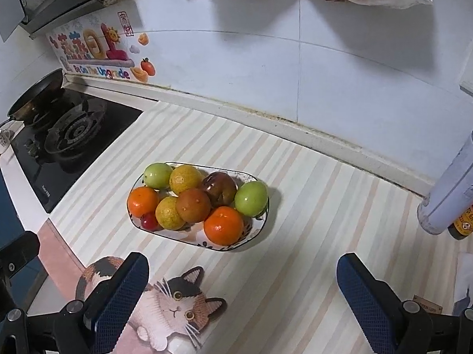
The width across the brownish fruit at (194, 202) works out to 5.4 cm.
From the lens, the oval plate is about 41.9 cm away.
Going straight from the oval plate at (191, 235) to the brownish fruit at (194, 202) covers 8.4 cm.
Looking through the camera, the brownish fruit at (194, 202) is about 36.4 cm away.
